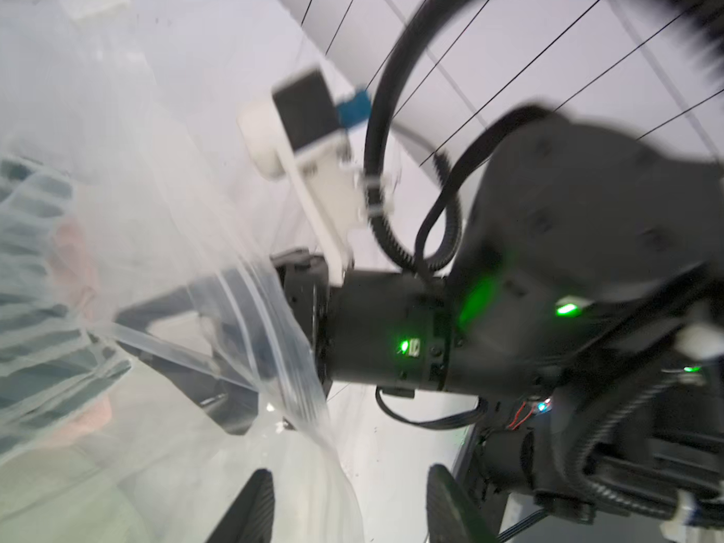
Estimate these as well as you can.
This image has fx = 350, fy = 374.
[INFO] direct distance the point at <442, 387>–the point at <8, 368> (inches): 11
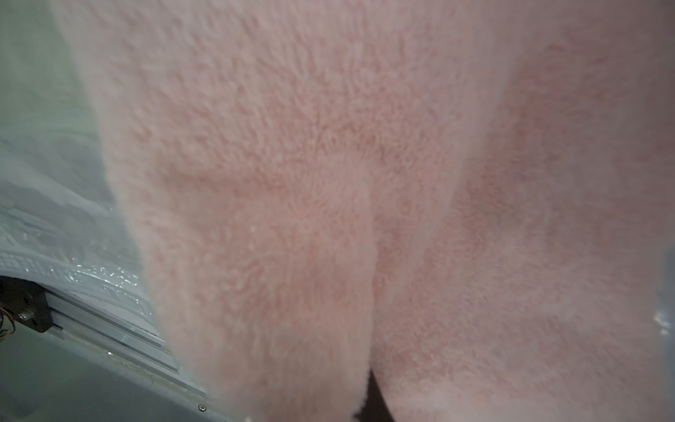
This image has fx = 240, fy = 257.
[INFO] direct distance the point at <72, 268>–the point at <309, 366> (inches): 11
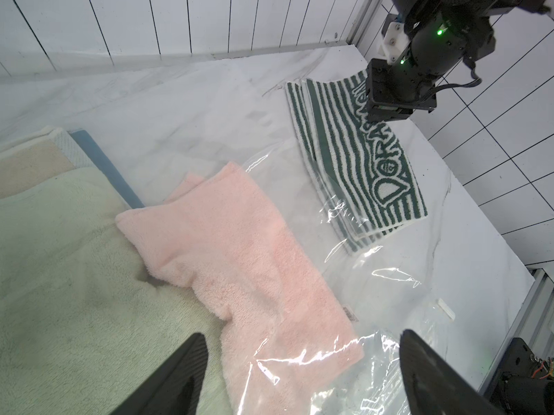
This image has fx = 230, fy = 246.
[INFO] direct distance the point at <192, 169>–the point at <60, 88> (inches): 8
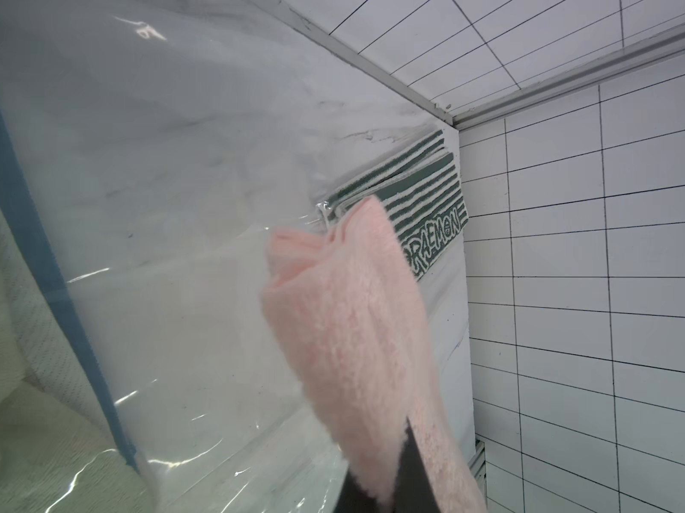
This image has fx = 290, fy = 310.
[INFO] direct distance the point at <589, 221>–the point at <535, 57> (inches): 11
